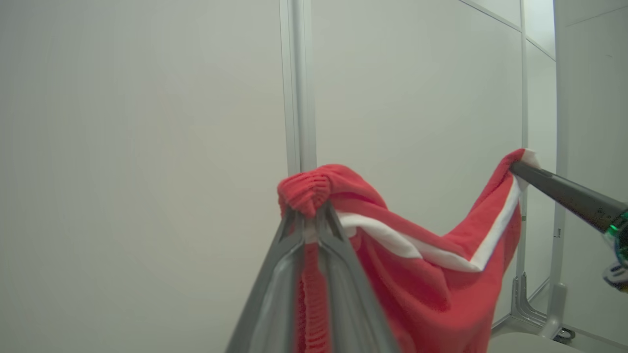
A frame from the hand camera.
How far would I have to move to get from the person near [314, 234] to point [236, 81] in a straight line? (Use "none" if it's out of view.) none
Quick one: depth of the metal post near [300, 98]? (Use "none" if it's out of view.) Somewhere near 19.4 inches.
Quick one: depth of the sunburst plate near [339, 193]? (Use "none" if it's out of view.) none
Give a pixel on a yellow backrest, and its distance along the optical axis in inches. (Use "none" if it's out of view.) none
